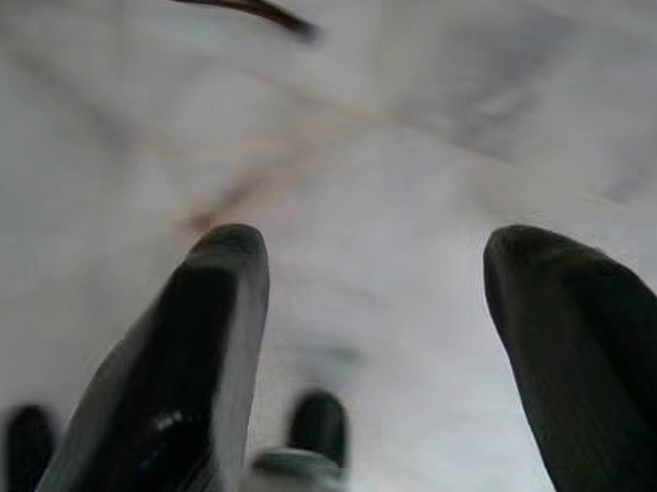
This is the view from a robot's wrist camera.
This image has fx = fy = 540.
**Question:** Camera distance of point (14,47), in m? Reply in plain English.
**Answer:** By my estimate, point (14,47) is 0.780 m from the camera.

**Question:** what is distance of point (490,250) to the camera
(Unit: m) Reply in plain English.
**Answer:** The camera sees point (490,250) at a depth of 0.104 m.

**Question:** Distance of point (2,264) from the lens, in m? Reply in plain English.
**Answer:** Point (2,264) lies at roughly 0.727 m from the camera.

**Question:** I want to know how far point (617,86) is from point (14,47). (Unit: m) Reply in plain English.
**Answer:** The segment joining point (617,86) and point (14,47) has a length of 0.889 m.

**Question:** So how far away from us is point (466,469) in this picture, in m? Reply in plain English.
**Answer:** Point (466,469) is at a depth of 0.612 m.

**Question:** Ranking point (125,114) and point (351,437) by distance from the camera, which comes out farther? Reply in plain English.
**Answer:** Comparing how far point (125,114) and point (351,437) are from the camera, the farther is point (125,114).

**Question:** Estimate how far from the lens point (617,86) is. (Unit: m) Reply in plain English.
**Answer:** The z-distance from the camera to point (617,86) is 0.774 m.

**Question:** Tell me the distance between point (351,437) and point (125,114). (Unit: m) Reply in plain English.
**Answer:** Between point (351,437) and point (125,114), the distance is 0.537 m.

